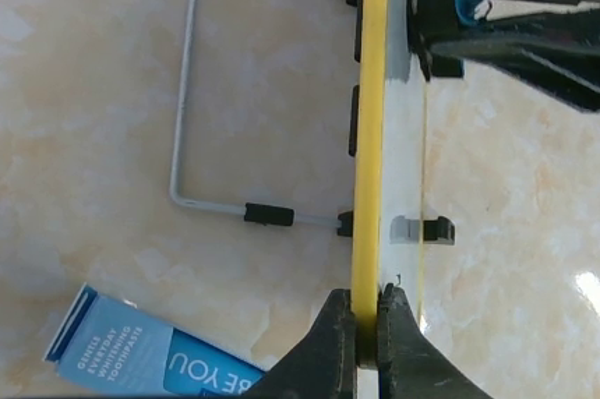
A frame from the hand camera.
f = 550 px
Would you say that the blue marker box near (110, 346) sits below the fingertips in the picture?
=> Yes.
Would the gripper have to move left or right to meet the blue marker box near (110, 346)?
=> For the blue marker box near (110, 346), it's left.
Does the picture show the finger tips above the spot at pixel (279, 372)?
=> Yes.
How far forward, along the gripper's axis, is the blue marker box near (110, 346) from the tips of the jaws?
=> Something like 1.2 inches.
